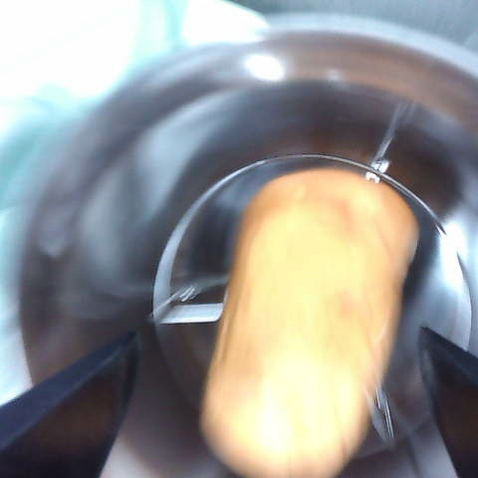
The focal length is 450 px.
To get the tool pointing straight at the orange-brown potato, which way do I go and by how much? Answer: I'd say 0.6 centimetres right and 1.3 centimetres up.
